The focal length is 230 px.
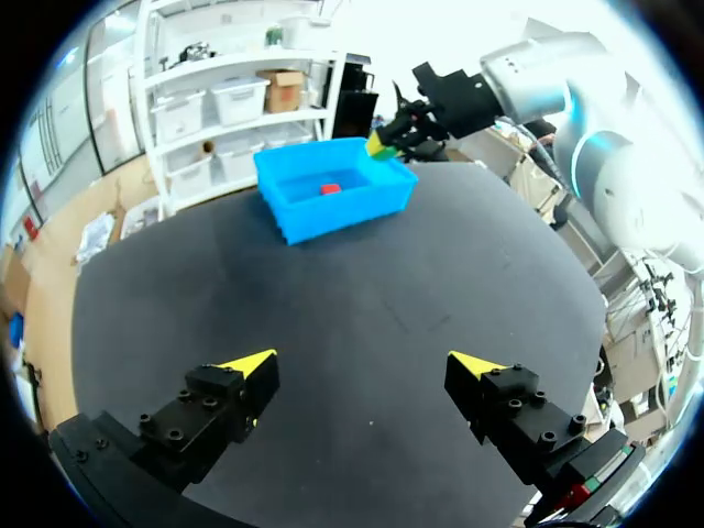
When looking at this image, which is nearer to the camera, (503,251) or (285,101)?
(503,251)

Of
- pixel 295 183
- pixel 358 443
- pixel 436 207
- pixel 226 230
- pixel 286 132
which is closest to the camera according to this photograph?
pixel 358 443

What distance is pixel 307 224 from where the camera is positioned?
29.8 cm

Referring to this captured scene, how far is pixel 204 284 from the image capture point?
244 millimetres

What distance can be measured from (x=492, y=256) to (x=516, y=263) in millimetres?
71

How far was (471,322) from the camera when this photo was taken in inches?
11.51

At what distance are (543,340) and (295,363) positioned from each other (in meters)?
0.393

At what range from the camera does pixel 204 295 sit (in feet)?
0.774

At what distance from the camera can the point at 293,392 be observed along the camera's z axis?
0.200m

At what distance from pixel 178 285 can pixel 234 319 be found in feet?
0.331

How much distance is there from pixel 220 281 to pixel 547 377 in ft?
1.645

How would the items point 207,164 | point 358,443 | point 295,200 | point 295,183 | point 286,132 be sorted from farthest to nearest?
point 286,132, point 207,164, point 295,183, point 295,200, point 358,443

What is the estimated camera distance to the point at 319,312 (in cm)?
25.9

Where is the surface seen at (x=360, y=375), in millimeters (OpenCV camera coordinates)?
(-2, 111, 224)

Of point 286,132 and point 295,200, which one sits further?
point 286,132

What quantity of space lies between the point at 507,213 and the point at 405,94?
6.692 ft

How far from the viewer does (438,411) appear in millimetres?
212

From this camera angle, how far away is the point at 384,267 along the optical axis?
31.9 cm

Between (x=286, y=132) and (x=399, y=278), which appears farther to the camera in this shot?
(x=286, y=132)

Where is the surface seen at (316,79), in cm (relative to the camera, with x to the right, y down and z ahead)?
(-33.4, -138.3, 125.1)

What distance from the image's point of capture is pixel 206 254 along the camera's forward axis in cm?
27.0

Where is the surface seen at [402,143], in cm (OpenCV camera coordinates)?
(5.2, -16.3, 26.7)

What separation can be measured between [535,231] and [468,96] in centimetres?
50.8
